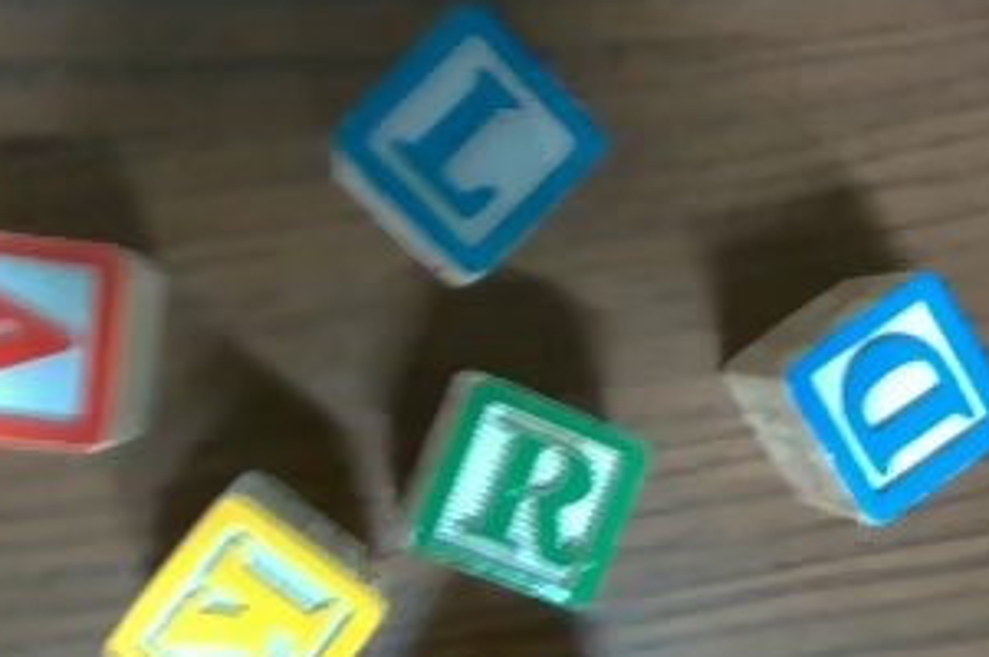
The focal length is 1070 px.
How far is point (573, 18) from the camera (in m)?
0.189
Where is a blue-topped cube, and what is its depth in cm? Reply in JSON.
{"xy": [468, 142], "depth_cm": 15.7}
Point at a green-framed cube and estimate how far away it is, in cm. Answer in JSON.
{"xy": [527, 484], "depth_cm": 16.1}
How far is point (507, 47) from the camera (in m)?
0.157
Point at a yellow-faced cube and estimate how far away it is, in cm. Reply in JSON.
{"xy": [248, 625], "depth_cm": 15.7}
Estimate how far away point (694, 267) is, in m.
0.194
